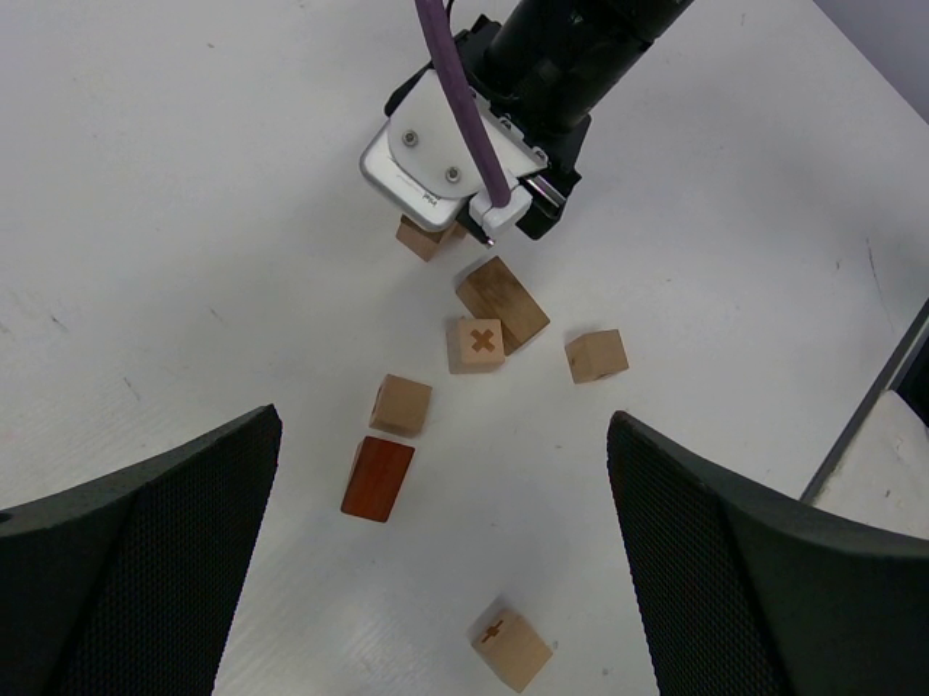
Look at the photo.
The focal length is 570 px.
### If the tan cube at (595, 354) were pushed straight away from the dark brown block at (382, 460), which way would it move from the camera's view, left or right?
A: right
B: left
A

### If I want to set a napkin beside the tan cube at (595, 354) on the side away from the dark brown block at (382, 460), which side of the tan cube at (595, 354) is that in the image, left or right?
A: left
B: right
B

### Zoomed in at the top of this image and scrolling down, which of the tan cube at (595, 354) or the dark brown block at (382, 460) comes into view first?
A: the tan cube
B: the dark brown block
A

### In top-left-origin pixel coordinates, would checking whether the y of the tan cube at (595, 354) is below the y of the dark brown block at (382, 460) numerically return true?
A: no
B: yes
B

